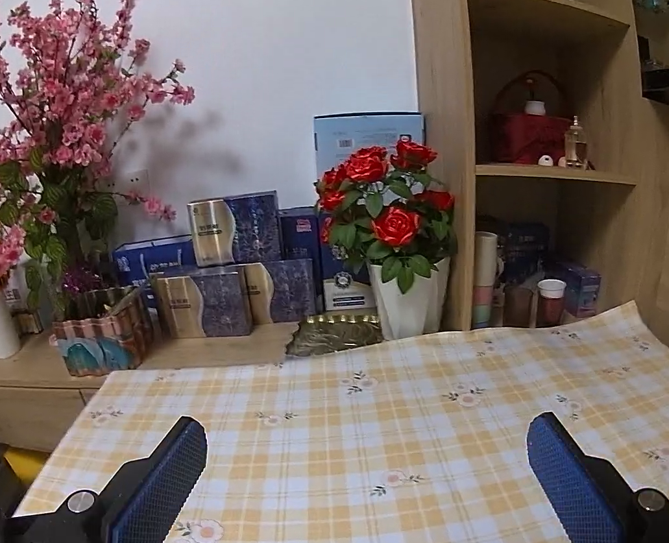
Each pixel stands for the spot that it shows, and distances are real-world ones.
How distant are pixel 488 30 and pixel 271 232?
30.12 inches

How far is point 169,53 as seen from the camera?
0.944 m

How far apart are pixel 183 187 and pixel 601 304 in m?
1.173

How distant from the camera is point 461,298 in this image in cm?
77.4

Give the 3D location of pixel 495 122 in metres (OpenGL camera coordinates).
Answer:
(0.402, 0.387, -0.913)

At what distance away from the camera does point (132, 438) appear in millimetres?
544

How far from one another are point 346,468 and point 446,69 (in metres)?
0.753

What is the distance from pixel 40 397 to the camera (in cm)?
78.9

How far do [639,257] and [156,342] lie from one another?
3.974 ft

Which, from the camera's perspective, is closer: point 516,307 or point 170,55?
point 516,307

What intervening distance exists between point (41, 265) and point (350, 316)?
91.3 centimetres

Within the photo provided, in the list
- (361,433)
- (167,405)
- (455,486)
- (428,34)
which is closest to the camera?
(455,486)

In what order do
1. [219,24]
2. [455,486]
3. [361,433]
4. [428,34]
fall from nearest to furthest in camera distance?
[455,486], [361,433], [428,34], [219,24]

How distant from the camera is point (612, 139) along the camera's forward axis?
75.0 cm

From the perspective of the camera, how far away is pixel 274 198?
0.904 m

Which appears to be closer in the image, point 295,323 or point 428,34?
point 428,34

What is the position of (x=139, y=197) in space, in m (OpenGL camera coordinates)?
(-0.519, 0.203, -0.965)

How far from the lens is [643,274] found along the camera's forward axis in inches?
29.37

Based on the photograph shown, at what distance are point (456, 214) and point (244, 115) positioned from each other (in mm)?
622

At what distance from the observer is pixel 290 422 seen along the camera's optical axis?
0.582m

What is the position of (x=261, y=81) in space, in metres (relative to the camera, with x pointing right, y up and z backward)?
(-0.200, 0.510, -0.974)

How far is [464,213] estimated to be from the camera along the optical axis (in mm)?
720
